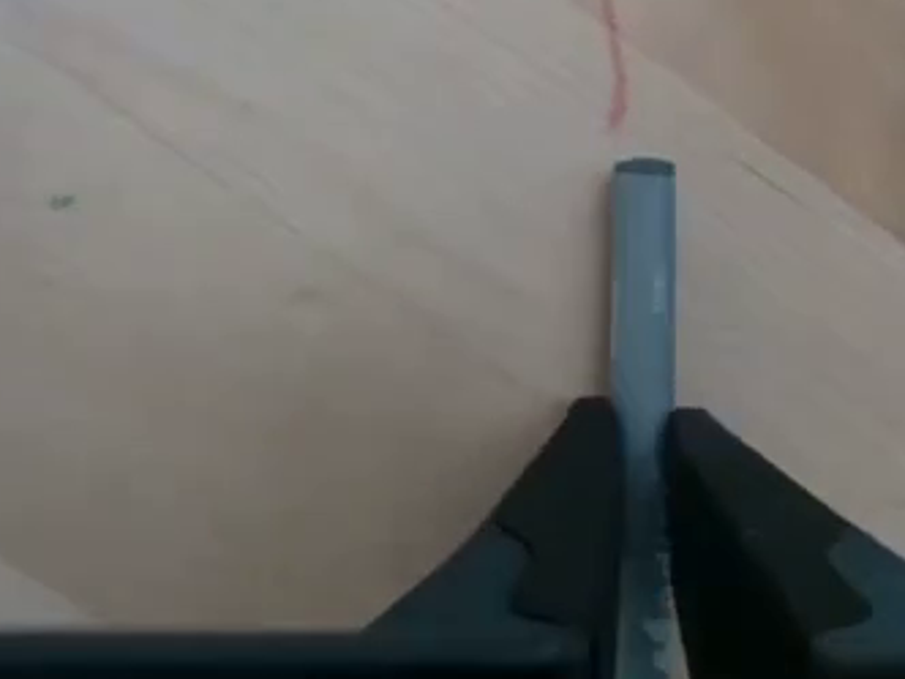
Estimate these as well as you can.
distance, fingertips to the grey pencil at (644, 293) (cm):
2.1
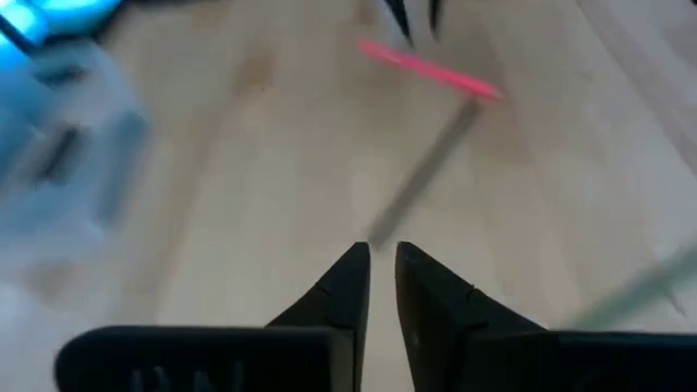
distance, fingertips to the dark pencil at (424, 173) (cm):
17.8
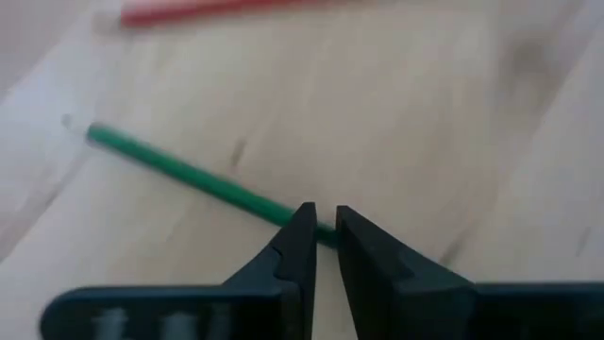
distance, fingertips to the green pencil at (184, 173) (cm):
5.4
